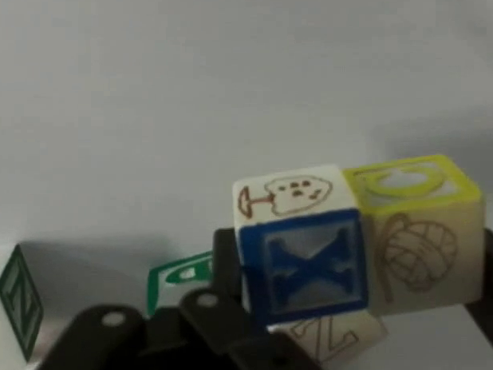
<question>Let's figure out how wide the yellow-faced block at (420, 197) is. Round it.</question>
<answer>3 centimetres</answer>
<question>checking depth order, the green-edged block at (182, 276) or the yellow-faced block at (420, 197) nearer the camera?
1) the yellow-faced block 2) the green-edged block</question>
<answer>1) the yellow-faced block</answer>
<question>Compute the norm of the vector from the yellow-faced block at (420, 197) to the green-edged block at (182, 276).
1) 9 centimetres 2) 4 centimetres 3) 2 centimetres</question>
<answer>1) 9 centimetres</answer>
